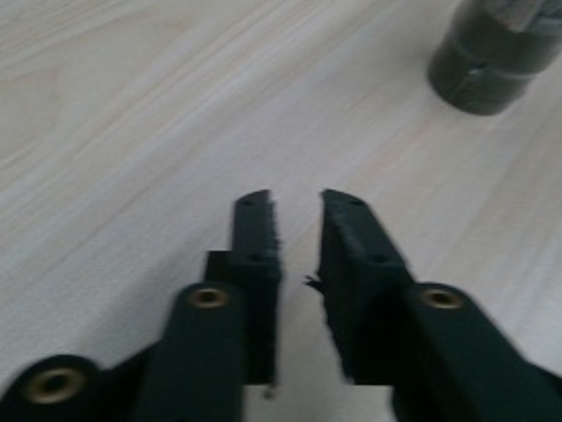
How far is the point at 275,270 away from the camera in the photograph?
0.077 meters

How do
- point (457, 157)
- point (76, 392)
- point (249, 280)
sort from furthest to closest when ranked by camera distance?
point (457, 157), point (249, 280), point (76, 392)

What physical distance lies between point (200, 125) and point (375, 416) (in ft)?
0.351

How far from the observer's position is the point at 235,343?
0.061m

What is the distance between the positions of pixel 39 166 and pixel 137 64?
0.177ft

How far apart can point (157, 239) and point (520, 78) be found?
0.136m

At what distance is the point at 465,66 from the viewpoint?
16.1cm

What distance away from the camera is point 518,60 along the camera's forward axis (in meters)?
0.150

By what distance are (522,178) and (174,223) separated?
0.410 ft

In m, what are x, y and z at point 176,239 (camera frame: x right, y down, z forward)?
(-0.032, 0.009, 0.135)

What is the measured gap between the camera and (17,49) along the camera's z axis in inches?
6.33

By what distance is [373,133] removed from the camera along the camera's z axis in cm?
16.5

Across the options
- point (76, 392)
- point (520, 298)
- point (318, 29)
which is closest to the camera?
point (76, 392)

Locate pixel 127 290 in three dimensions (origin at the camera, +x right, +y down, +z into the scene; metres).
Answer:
(-0.045, 0.023, 0.126)

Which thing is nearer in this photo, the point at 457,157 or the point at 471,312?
the point at 471,312

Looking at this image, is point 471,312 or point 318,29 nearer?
point 471,312

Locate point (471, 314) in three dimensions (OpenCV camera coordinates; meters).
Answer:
(0.028, 0.015, 0.067)

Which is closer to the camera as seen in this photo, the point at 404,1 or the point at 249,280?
the point at 249,280

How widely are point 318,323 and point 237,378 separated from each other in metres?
0.078

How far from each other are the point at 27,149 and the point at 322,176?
0.100 m

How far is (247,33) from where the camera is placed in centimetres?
18.0

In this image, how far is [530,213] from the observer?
6.21 inches

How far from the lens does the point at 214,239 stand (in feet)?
0.450
